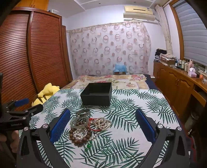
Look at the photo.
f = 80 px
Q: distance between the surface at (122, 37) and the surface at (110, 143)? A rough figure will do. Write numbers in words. Two hundred twenty-three centimetres
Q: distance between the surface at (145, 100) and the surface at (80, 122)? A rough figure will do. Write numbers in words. Twenty-nine centimetres
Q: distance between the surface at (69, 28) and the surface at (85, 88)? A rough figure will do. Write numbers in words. Two hundred fifty-six centimetres
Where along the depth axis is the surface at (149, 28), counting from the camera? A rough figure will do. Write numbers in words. One hundred forty-six centimetres
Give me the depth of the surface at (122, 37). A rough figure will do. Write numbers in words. One hundred seventy-eight centimetres
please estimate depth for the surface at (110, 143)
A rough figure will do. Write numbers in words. Nineteen centimetres
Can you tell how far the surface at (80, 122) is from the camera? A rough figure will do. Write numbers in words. Twenty-five centimetres
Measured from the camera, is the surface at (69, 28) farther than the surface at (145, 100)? Yes
